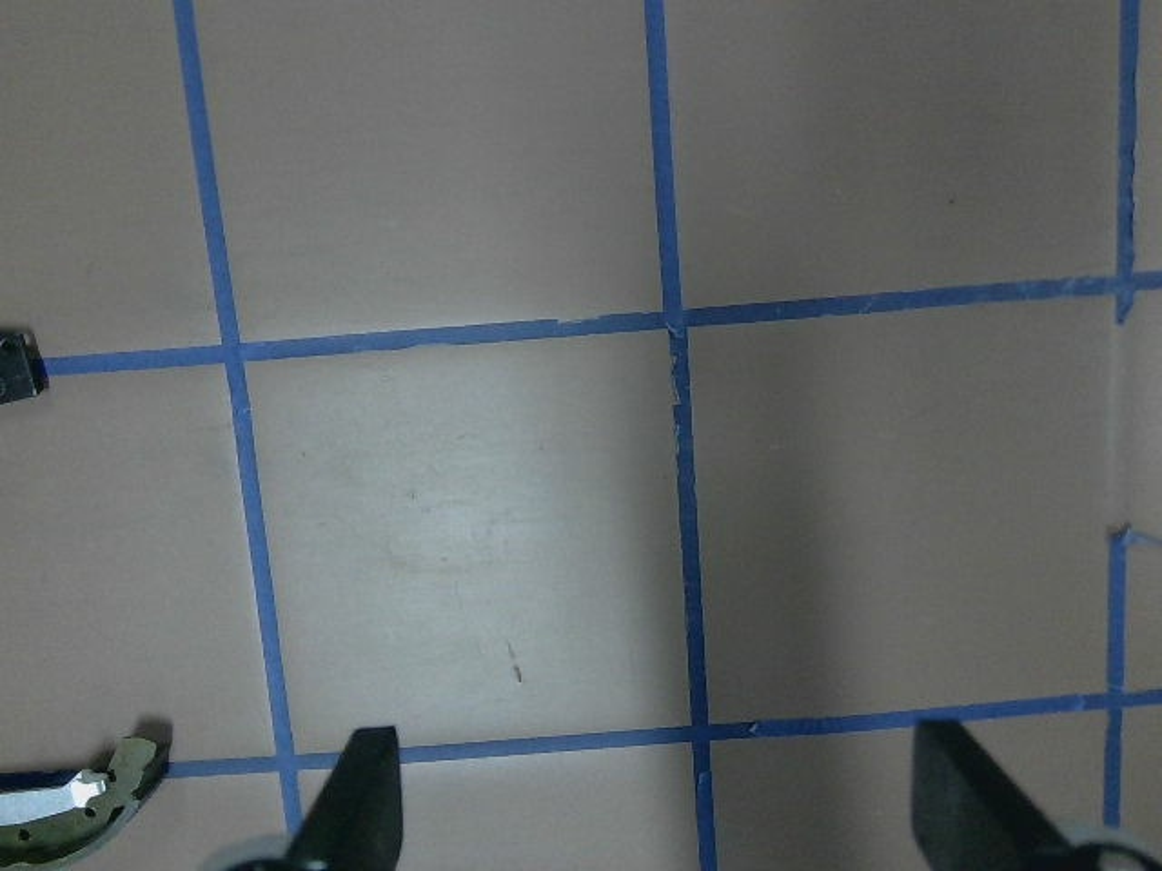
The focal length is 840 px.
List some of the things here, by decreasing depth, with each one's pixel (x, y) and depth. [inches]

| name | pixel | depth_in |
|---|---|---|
| green metal curved tool | [95, 806] | 18.4 |
| small black box | [20, 372] | 17.4 |

